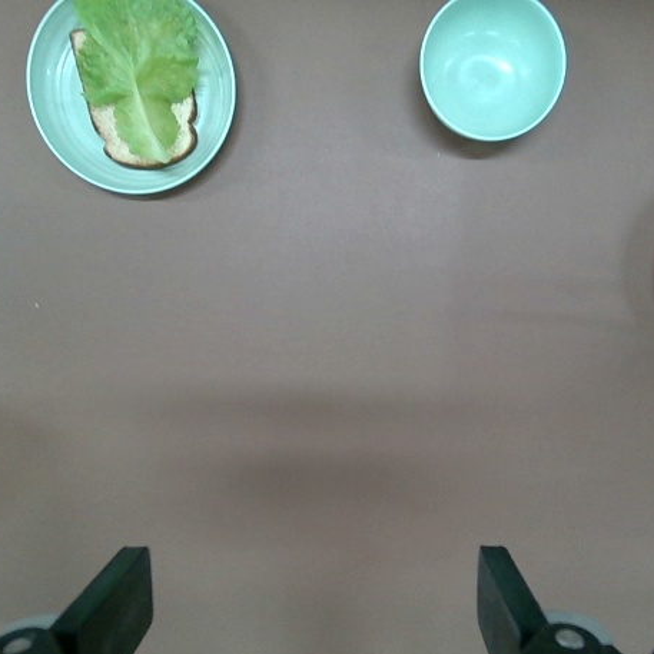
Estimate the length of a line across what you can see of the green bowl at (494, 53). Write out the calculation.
Actual span ≈ 13.5 cm
Opposite edges: (420, 70), (564, 70)
Span in pixels = 564 - 420 = 144 px
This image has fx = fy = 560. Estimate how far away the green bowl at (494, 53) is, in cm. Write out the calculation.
Depth = focal length · actual span / span in pixels = 560 · 13.5 / 144 = 52.5 cm
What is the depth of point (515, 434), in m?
0.602
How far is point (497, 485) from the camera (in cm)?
61.0
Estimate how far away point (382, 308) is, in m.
0.582
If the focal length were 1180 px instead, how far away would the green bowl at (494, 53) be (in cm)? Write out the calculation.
Depth = focal length · actual span / span in pixels = 1180 · 13.5 / 144 = 110.6 cm
